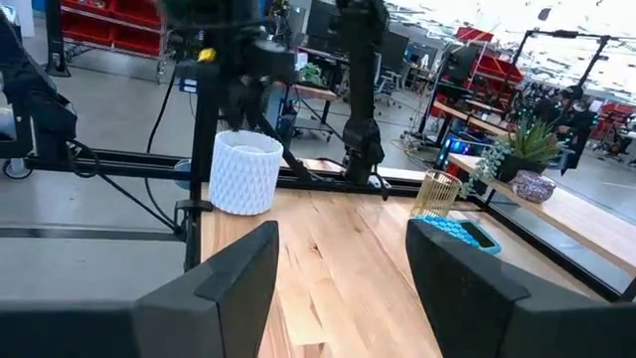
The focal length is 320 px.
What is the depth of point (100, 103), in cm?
295.4
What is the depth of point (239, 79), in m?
0.470
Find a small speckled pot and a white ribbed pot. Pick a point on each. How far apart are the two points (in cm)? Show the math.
Small speckled pot: pixel (533, 187), depth: about 55.5 cm
White ribbed pot: pixel (245, 153), depth: about 51.5 cm
Difference across the image: about 49.1 cm
Depth difference = 55.5 - 51.5 = 4.0 cm
Total distance = sqrt(difference across the image^2 + depth difference^2) = sqrt(49.1^2 + 4.0^2) = 49.3 cm
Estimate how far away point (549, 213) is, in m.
0.526
